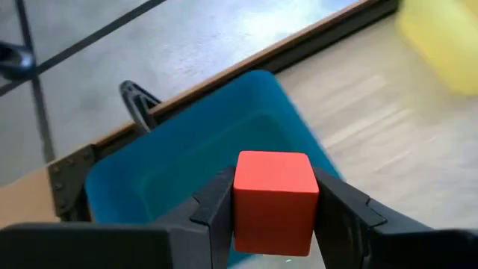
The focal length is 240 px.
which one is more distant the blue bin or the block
The blue bin
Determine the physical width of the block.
~2.9 cm
